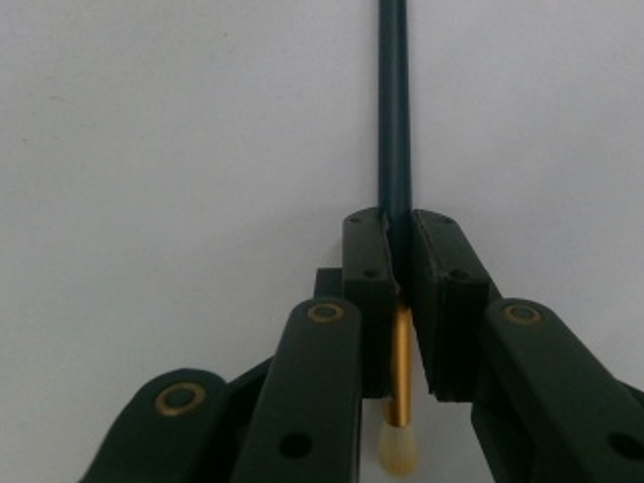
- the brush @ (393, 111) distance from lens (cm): 10.5
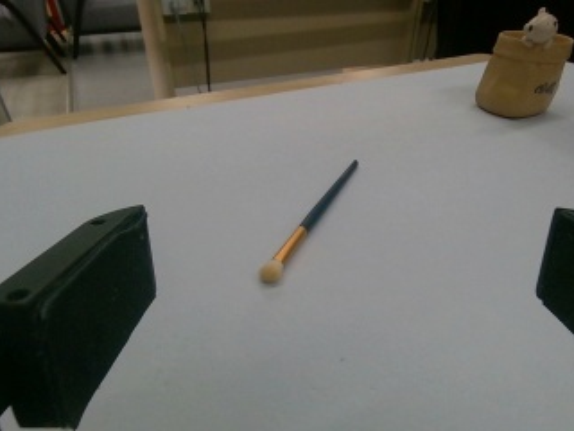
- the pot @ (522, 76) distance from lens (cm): 38.9
